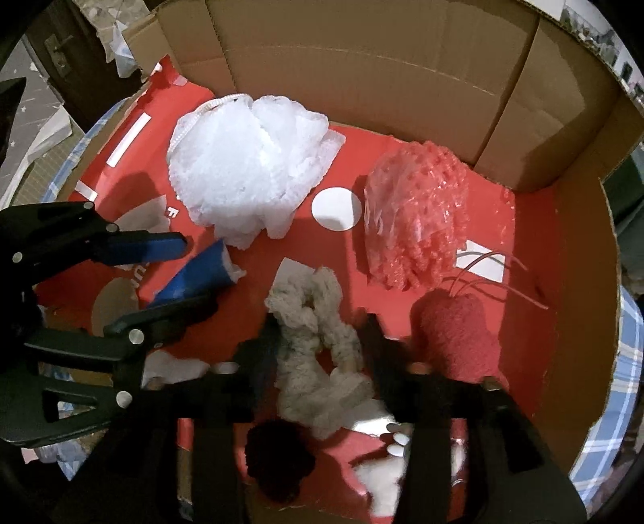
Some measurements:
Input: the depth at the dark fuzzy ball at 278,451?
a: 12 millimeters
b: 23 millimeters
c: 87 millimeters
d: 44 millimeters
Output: c: 87 millimeters
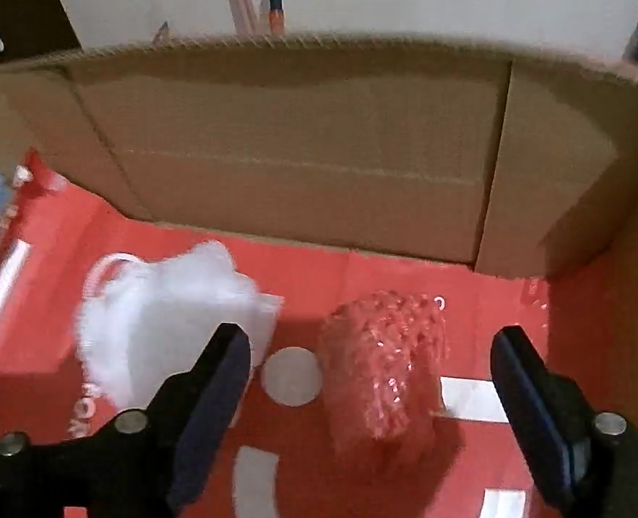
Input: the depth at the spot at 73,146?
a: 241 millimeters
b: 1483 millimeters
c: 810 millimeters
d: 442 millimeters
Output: a: 241 millimeters
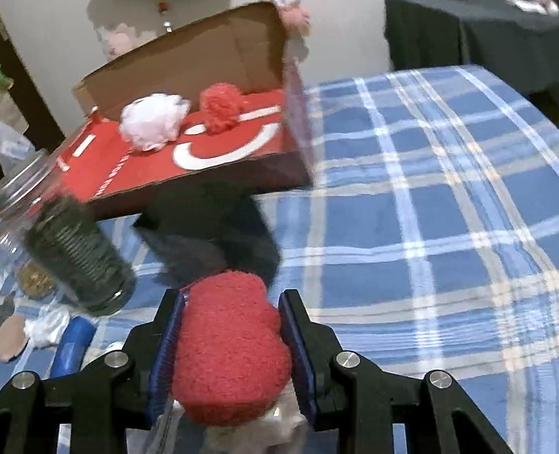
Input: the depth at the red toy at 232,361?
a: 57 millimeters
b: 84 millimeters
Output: b: 84 millimeters
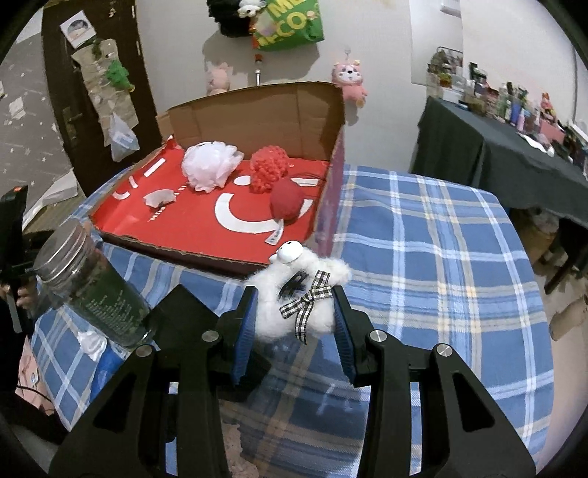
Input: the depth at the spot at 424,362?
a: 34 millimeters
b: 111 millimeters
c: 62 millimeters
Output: c: 62 millimeters
